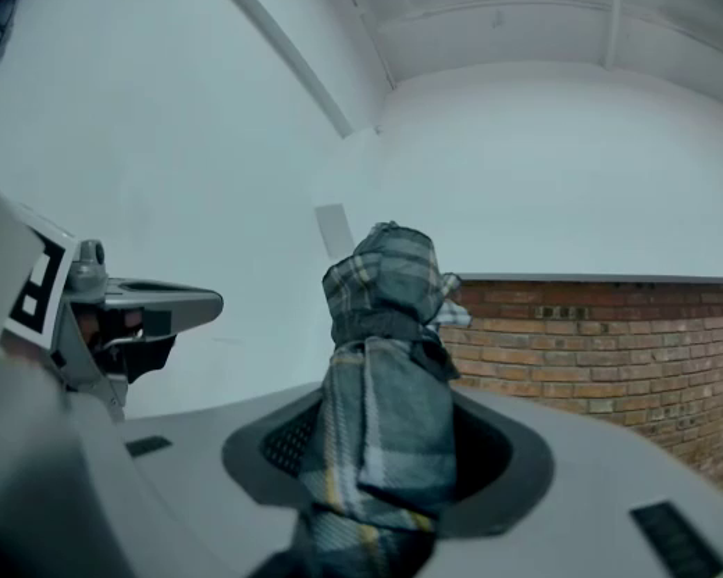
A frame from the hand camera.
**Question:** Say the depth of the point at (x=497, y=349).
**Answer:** 27.5 in.

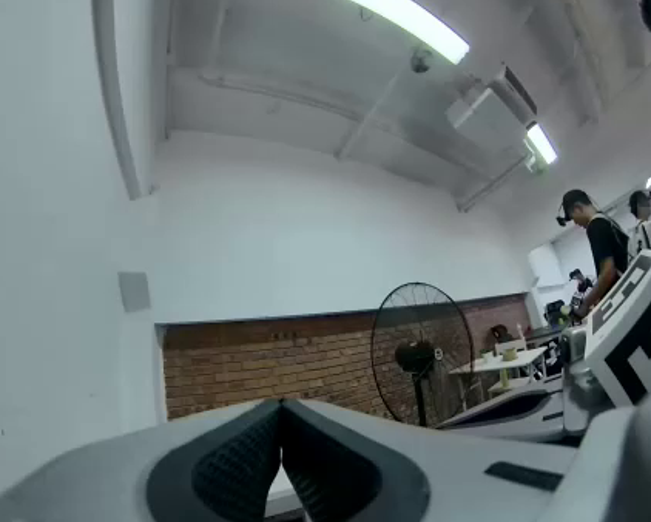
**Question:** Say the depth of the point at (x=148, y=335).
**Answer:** 37.3 in.

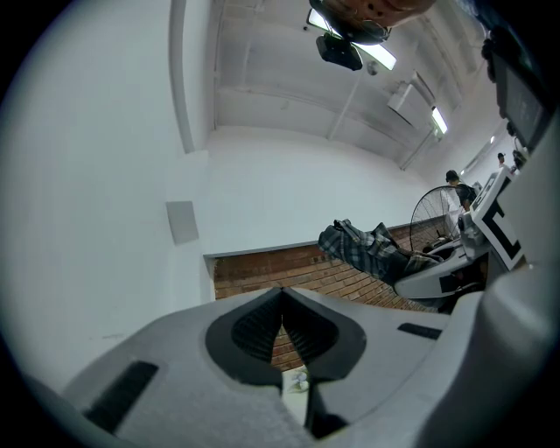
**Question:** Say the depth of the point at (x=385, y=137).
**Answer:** 81.5 in.

